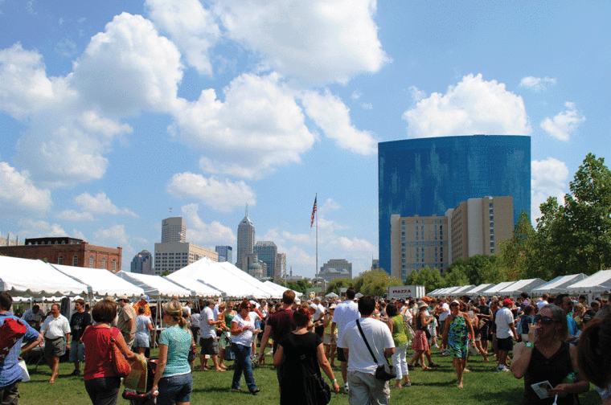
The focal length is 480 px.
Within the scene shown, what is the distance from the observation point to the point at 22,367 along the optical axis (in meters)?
6.01

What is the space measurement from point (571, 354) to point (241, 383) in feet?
28.5

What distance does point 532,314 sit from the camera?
1282cm

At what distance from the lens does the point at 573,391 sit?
3.66 m

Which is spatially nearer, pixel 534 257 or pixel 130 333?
pixel 130 333

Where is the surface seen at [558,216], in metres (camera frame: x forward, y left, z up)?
(36.62, -19.15, -1.07)

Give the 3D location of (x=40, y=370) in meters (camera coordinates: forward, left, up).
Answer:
(13.88, 7.60, -4.81)

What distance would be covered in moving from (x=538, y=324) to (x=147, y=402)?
13.4ft

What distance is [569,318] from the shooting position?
8.88m

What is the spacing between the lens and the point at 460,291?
53750 millimetres

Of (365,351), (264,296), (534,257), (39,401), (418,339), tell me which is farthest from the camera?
(534,257)

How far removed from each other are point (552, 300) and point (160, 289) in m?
15.9

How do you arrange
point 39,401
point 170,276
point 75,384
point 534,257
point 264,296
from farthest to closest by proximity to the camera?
point 534,257 > point 264,296 > point 170,276 > point 75,384 > point 39,401

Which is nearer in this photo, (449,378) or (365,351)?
(365,351)

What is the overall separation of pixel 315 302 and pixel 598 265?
25.8 meters

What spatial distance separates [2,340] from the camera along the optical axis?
545 cm

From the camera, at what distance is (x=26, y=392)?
10.1 meters

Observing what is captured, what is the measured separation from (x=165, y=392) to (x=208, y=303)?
8013mm

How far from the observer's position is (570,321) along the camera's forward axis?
8.77m

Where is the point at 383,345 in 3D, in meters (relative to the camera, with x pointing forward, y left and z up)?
(5.67, -0.91, -1.68)

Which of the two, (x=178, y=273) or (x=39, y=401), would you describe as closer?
(x=39, y=401)

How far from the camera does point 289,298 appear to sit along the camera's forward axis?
7707mm

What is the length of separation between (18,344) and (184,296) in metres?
18.8
